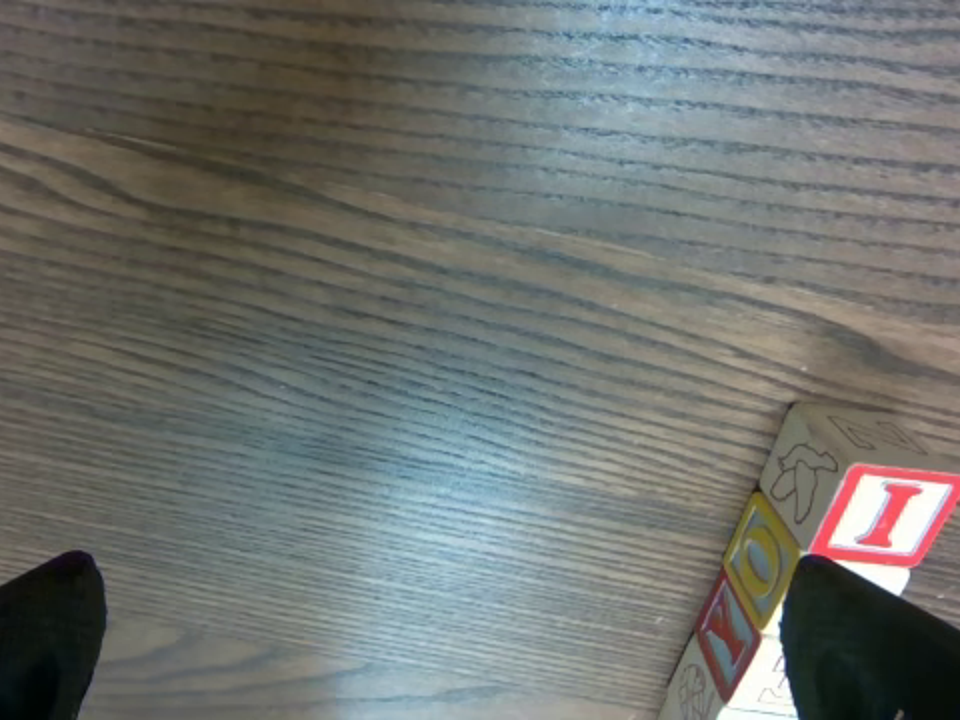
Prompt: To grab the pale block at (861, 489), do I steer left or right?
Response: right

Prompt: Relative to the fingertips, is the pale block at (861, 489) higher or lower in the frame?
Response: higher

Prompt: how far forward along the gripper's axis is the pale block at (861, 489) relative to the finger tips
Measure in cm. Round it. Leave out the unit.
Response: 6

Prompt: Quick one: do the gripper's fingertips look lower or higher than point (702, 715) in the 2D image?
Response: higher

